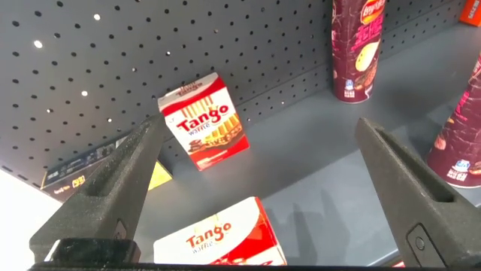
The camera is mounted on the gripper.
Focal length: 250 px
The cracker box at (196, 108) measures 9.3 cm across.
The photo places the orange box at (467, 13) at a depth of 50.1 cm.
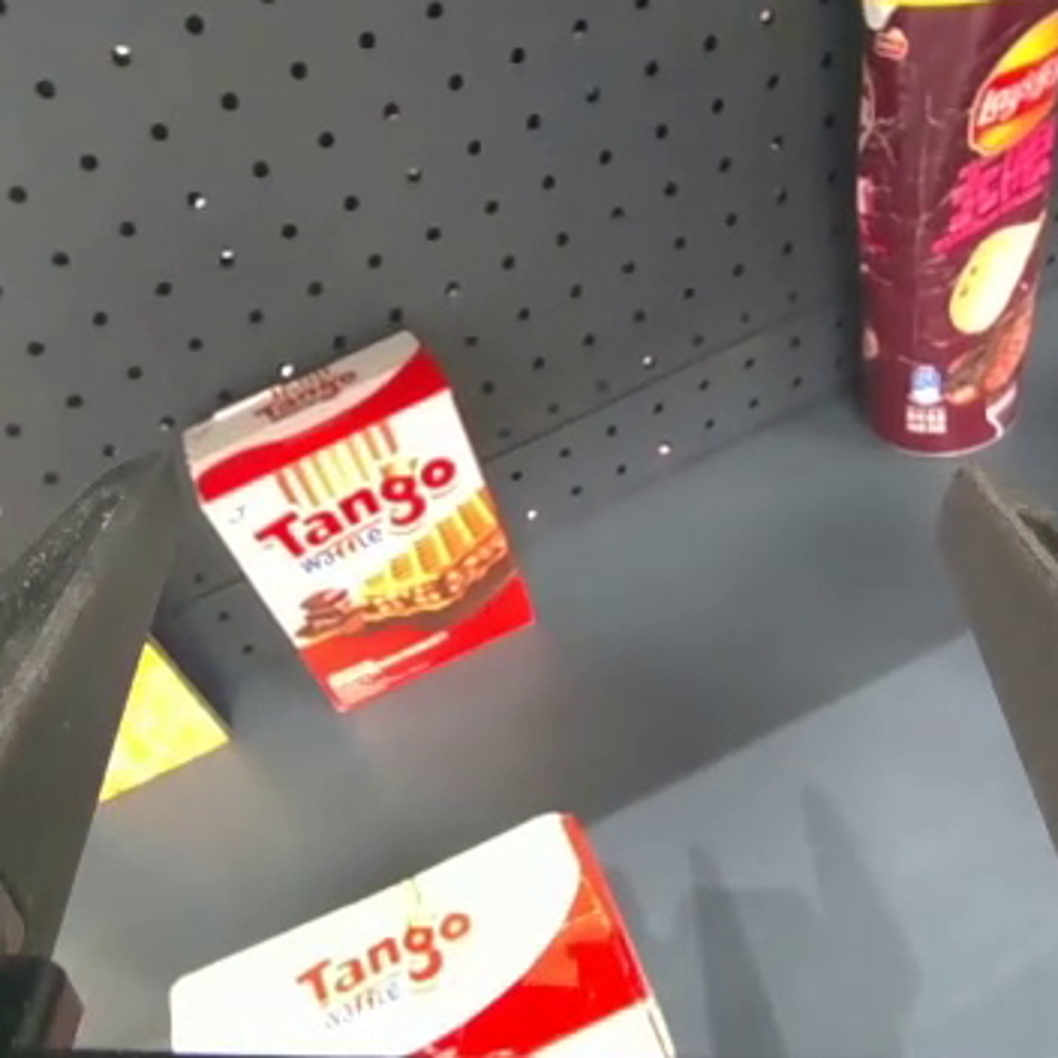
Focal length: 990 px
The photo places the cracker box at (332, 464) at a depth of 34.7 cm.
